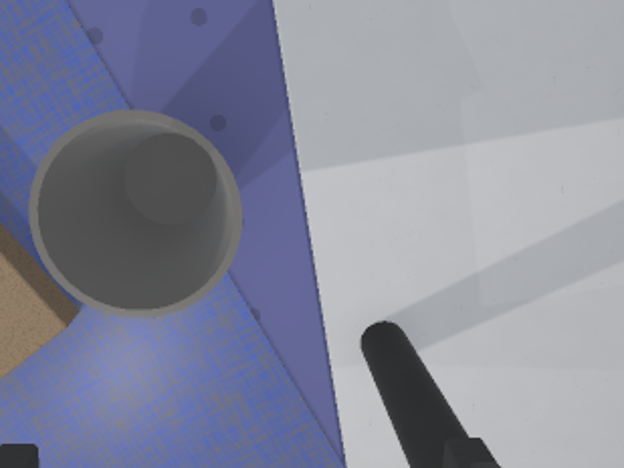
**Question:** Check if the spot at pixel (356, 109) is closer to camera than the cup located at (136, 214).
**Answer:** No.

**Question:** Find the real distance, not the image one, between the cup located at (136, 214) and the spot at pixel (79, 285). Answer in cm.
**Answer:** Roughly 7.6 cm in a straight line.

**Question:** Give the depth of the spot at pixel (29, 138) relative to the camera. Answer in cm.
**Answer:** Its depth is about 25.8 cm.

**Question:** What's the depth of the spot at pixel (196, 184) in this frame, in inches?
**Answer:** Looks like 10.6 in.

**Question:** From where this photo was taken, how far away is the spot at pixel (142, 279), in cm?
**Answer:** I'd say 21.6 cm.

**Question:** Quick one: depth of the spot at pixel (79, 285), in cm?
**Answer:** It's about 19.3 cm away.

